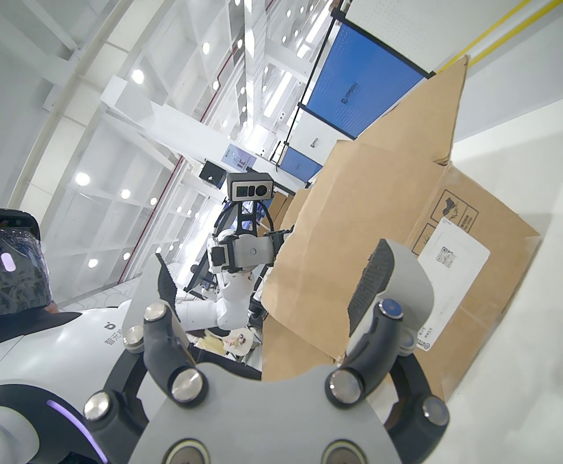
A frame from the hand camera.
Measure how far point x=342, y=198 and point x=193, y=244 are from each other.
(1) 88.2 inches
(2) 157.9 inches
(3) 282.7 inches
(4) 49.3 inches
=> (3) 282.7 inches
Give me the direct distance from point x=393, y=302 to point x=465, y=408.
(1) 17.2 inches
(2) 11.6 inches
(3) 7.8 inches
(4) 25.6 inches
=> (2) 11.6 inches
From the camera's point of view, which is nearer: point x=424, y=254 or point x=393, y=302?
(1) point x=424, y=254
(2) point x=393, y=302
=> (2) point x=393, y=302
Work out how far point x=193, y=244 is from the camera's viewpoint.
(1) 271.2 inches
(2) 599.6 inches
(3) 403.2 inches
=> (1) 271.2 inches
